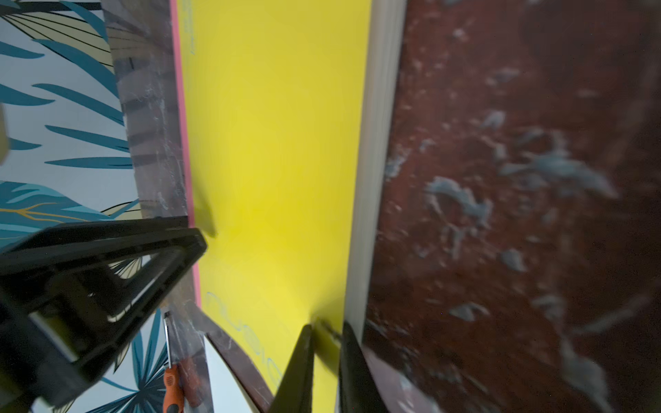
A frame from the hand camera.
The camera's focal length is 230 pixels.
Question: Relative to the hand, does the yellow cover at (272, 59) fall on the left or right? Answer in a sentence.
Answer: That's left.

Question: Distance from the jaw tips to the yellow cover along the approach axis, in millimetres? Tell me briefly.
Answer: 44mm along the approach axis.

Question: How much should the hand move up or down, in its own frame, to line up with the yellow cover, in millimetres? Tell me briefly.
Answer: About 95mm up.

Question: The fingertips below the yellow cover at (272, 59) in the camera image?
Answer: Yes.

